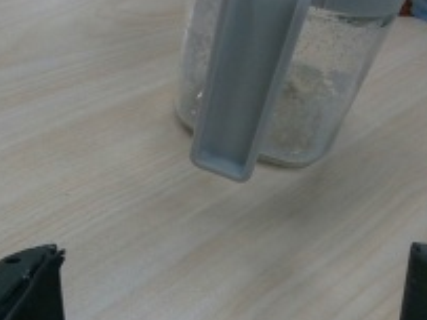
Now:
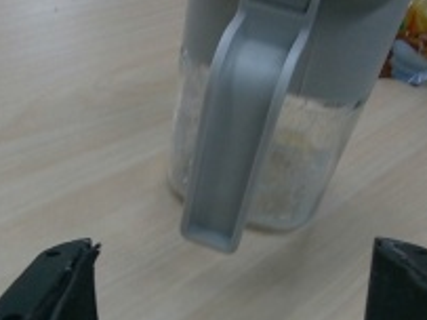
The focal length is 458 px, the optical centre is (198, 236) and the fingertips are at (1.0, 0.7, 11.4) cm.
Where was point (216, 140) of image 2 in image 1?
[233, 56]
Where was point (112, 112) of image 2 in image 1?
[117, 41]
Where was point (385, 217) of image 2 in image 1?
[402, 157]
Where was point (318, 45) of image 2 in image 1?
out of view
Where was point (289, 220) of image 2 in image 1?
[302, 155]
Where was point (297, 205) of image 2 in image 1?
[311, 140]
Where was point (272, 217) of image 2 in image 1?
[285, 152]
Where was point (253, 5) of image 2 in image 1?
out of view
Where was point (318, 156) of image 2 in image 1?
[340, 80]
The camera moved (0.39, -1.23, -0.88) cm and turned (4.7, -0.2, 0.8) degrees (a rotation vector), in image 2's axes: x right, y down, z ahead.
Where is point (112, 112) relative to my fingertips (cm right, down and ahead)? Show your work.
In image 1: (117, 41)
Lens distortion: small
Without the rotation = (117, 41) rotated by (-4.7, 0.2, -0.8) degrees = (119, 85)
Shift in y = 85 - 112 = -27 px
Pixels from centre = 85 - 236 = -151 px
Depth = (focal length * move down - pixels from centre * move ahead) / shift = (458 * (-1.23) - (-151) * (-0.88)) / (-27) = (-563.34 - 132.88) / (-27) = -696.22 / (-27) = 25.8 cm
Right of the camera = (x - centre x) * depth / focal length = (112 - 198) * 25.8 / 458 = -4.8 cm
Down from the camera = (y - centre y) * depth / focal length = (112 - 236) * 25.8 / 458 = -7.0 cm
From the fingertips = (right, down, depth) - fingertips = (-4.8, -7.0, 25.8) - (1.0, 0.7, 11.4) = (-5.8, -7.7, 14.4) cm
Is that point where the fingertips would close? no
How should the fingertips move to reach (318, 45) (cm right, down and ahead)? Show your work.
In image 1: out of view, so can't triangulate
Depth by eye ≈ 15.4 cm
Right of the camera = (x - centre x) * depth / focal length = (318 - 198) * 15.4 / 458 = 4.0 cm
Down from the camera = (y - centre y) * depth / focal length = (45 - 236) * 15.4 / 458 = -6.4 cm
From the fingertips = (right, down, depth) - fingertips = (4.0, -6.4, 15.4) - (1.0, 0.7, 11.4) = (3.0, -7.1, 4.0) cm
Is that point where the fingertips would close? no
